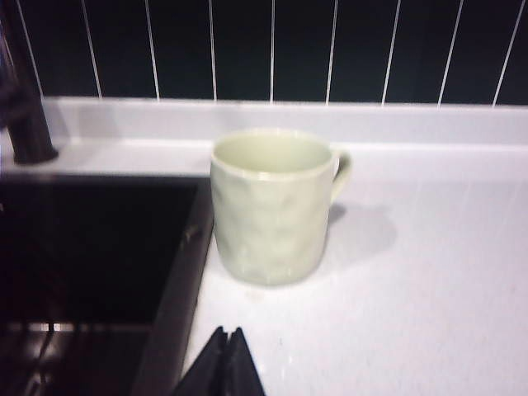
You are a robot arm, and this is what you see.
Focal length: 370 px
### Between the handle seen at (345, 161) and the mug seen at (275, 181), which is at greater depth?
the handle

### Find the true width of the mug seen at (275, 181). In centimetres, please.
~9.0 centimetres

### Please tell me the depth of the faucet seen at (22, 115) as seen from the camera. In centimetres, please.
~43.0 centimetres

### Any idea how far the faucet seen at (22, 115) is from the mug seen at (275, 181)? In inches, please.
~14.0 inches

